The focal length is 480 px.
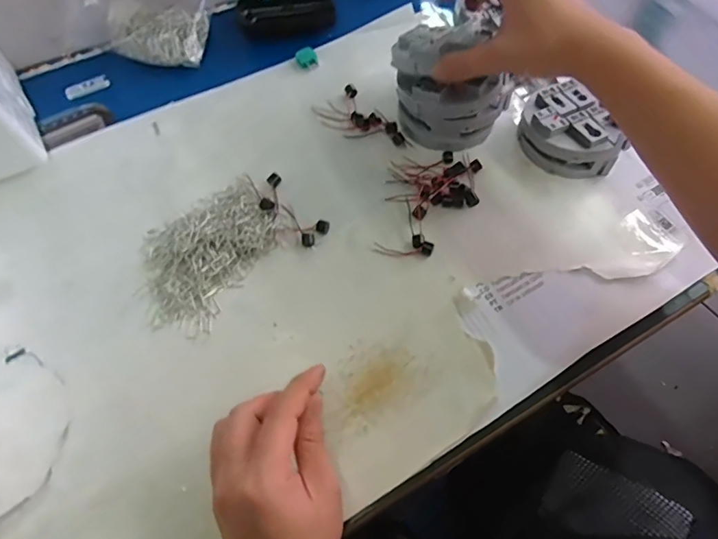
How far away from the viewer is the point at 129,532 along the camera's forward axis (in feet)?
1.14

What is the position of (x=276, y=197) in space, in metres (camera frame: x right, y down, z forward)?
(-0.078, -0.069, 0.471)

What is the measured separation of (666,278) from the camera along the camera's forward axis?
394 millimetres

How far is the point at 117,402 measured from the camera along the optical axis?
15.44 inches

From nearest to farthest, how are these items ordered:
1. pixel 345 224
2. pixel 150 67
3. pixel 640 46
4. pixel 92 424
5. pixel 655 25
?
pixel 640 46 < pixel 92 424 < pixel 345 224 < pixel 150 67 < pixel 655 25

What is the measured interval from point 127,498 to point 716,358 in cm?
123.0

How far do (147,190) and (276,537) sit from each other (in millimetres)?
344

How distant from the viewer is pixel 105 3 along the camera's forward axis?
1.761ft

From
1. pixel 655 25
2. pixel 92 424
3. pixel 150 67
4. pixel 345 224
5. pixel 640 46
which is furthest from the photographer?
pixel 655 25

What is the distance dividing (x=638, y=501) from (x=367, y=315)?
0.936ft

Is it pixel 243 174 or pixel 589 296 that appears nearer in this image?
pixel 589 296

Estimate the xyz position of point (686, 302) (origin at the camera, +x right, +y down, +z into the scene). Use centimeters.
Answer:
(28.5, 2.9, 39.1)

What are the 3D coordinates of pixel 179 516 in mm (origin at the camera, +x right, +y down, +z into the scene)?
(-125, 173, 348)

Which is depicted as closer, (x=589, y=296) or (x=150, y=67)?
(x=589, y=296)

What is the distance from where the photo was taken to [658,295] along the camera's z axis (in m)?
0.39

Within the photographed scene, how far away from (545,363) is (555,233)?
0.13 metres

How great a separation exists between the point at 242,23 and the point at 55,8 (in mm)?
184

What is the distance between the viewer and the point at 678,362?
109.5 cm

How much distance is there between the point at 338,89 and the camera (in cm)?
52.6

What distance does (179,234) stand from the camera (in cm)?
44.5

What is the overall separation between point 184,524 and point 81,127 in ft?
1.34

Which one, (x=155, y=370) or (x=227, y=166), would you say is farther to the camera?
(x=227, y=166)

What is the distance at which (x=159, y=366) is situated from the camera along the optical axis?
402mm
